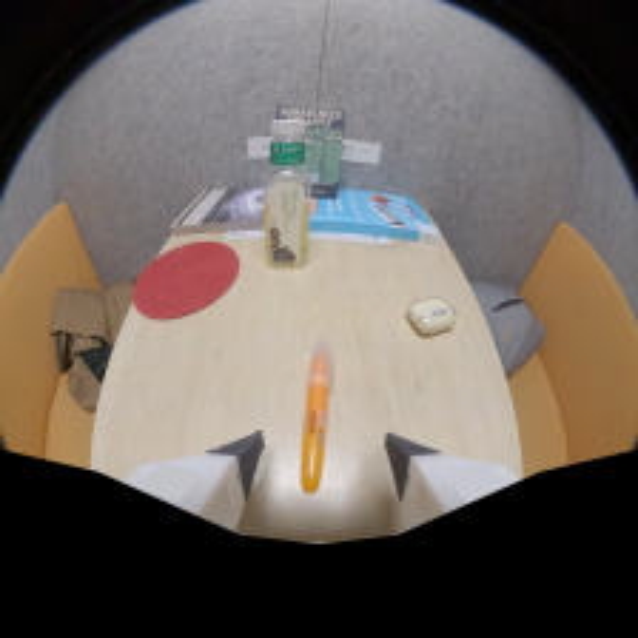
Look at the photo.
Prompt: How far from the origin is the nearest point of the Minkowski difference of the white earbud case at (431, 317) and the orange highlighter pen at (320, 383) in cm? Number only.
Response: 11.1

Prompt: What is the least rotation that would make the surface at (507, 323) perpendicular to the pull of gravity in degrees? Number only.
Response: 18

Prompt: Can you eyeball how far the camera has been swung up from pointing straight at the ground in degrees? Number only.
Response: 42

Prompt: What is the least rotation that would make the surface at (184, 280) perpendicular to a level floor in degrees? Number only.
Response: 90

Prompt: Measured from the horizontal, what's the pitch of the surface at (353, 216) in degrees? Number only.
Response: 2

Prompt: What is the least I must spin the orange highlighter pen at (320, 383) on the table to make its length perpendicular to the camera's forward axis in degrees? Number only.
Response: 86

